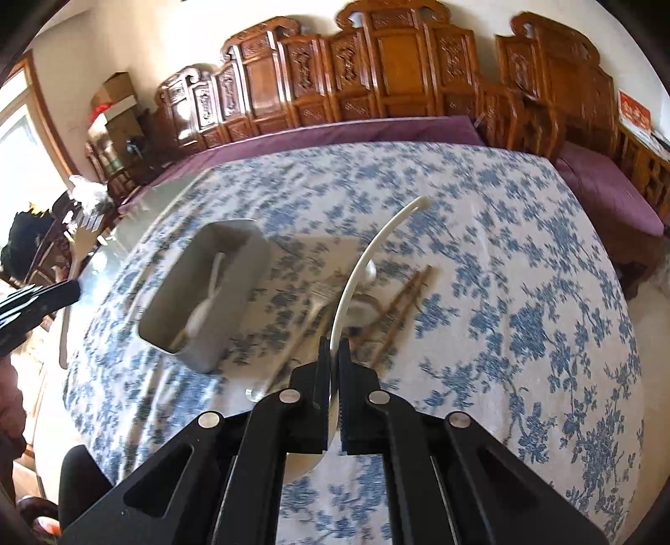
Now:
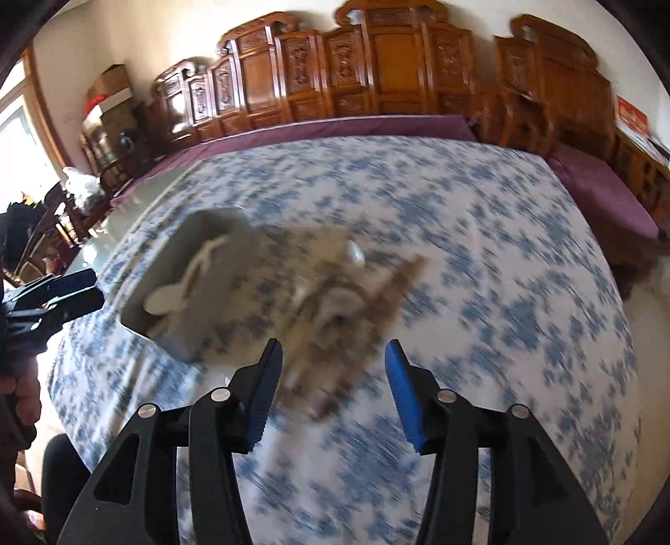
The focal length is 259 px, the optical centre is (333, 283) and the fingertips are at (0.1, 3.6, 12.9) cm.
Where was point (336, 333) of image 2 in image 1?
[351, 344]
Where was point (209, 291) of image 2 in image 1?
[226, 303]
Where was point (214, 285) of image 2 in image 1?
[230, 297]
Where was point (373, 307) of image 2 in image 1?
[387, 318]
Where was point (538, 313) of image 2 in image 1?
[545, 320]
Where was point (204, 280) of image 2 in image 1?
[220, 292]
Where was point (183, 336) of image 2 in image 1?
[203, 347]
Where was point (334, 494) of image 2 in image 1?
[352, 498]
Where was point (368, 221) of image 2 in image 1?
[378, 231]
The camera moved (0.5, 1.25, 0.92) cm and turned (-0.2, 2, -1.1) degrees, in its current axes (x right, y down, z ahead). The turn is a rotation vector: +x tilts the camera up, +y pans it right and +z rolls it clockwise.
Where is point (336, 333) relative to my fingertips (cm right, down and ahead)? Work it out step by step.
Match in image 1: (351, 344)
Lens distortion: too large to triangulate
Depth by eye: about 24.6 cm
Right of the camera: about 0.3 cm
Down from the camera: about 4.9 cm
Offset = (right, down, depth) - fingertips = (0.3, 4.9, 24.6) - (0.1, 3.6, 12.9) = (0.2, 1.3, 11.7) cm
Is that point where the fingertips would close? no
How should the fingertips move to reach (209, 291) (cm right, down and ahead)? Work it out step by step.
Match in image 1: (226, 303)
Lens distortion: small
Without the rotation = (226, 303) rotated by (0.2, -2, 1.1) degrees = (215, 300)
Parallax in y = 300 - 291 = 9 px, too small to triangulate
Depth by eye: about 26.6 cm
Right of the camera: about -13.9 cm
Down from the camera: about 1.0 cm
Offset = (right, down, depth) - fingertips = (-13.9, 1.0, 26.6) - (0.1, 3.6, 12.9) = (-14.0, -2.6, 13.7) cm
Is that point where the fingertips would close? no
